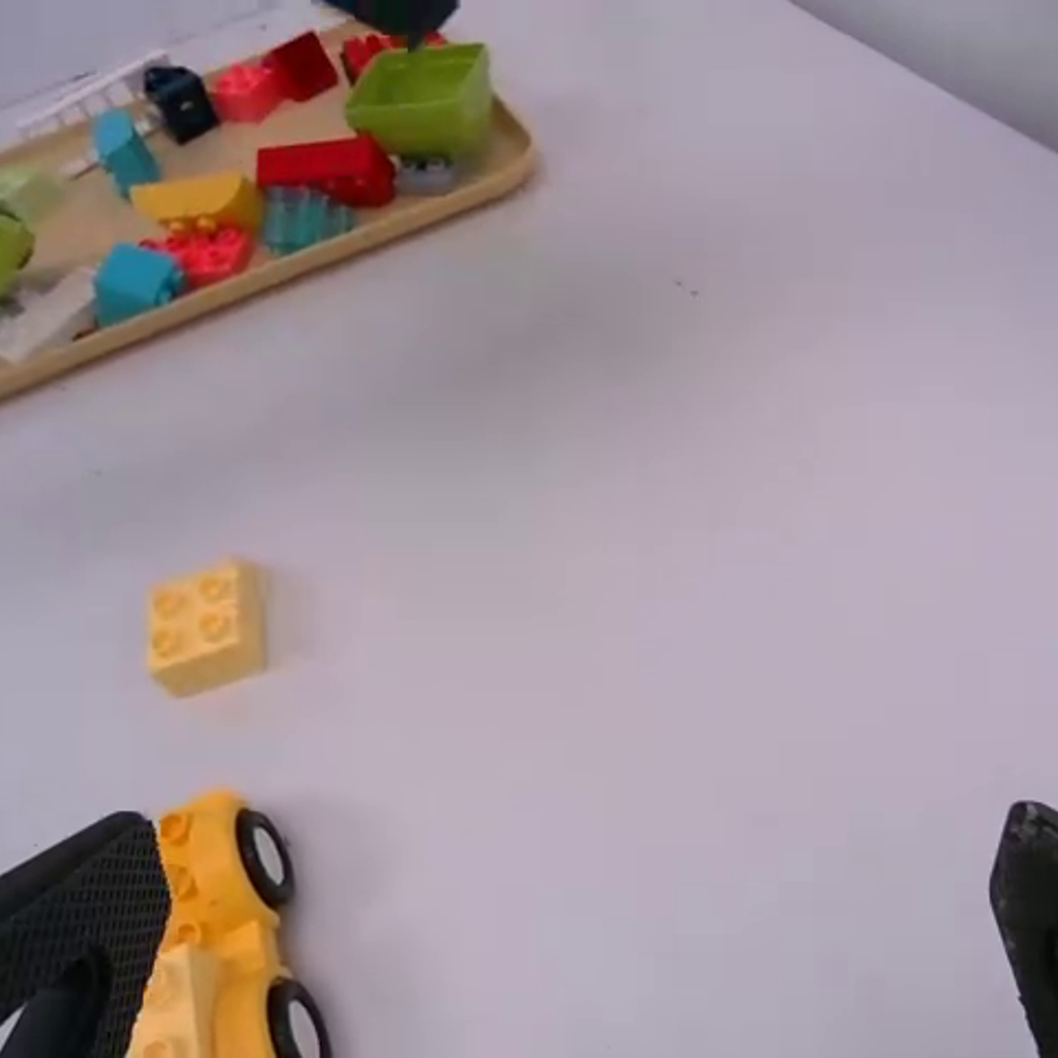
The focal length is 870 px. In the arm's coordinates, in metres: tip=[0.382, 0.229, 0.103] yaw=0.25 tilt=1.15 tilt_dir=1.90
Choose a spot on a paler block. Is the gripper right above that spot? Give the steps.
Paler block: at (177, 1010)
Where the gripper would land: below the image
Offset right in the image ≈ -0.107 m
Offset up in the image ≈ 0.007 m
Image right, in the arm's axes = (cos(yaw), sin(yaw)) = (cos(0.25), sin(0.25)) = (0.969, 0.247)
Image up, in the arm's axes = (-sin(yaw), cos(yaw)) = (-0.247, 0.969)
Move = offset right * image right + offset up * image up = -0.107 * (0.969, 0.247) + 0.007 * (-0.247, 0.969) = (-0.105, -0.020) m
Goal = tip + move = (0.382, 0.229) + (-0.105, -0.020) = (0.277, 0.209) m
Distance to move = sqrt((-0.105)^2 + (-0.020)^2) = 0.107 m
Lined up (within 0.02 m)? 0.107 >= 0.02, so no
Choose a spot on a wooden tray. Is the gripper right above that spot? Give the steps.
Wooden tray: at (519, 164)
Where the gripper would land: below the image
Offset right in the image ≈ -0.048 m
Offset up in the image ≈ 0.392 m
Image right, in the arm's axes = (cos(yaw), sin(yaw)) = (cos(0.25), sin(0.25)) = (0.969, 0.247)
Image up, in the arm's axes = (-sin(yaw), cos(yaw)) = (-0.247, 0.969)
Move = offset right * image right + offset up * image up = -0.048 * (0.969, 0.247) + 0.392 * (-0.247, 0.969) = (-0.143, 0.368) m
Goal = tip + move = (0.382, 0.229) + (-0.143, 0.368) = (0.239, 0.597) m
Distance to move = sqrt((-0.143)^2 + 0.368^2) = 0.395 m
Lined up (within 0.02 m)? 0.395 >= 0.02, so no
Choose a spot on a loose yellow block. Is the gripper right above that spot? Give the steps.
Loose yellow block: at (203, 627)
Where the gripper would land: below the image
Offset right in the image ≈ -0.142 m
Offset up in the image ≈ 0.122 m
Image right, in the arm's axes = (cos(yaw), sin(yaw)) = (cos(0.25), sin(0.25)) = (0.969, 0.247)
Image up, in the arm's axes = (-sin(yaw), cos(yaw)) = (-0.247, 0.969)
Move = offset right * image right + offset up * image up = -0.142 * (0.969, 0.247) + 0.122 * (-0.247, 0.969) = (-0.168, 0.083) m
Goal = tip + move = (0.382, 0.229) + (-0.168, 0.083) = (0.214, 0.312) m
Distance to move = sqrt((-0.168)^2 + 0.083^2) = 0.187 m
Lined up (within 0.02 m)? 0.187 >= 0.02, so no
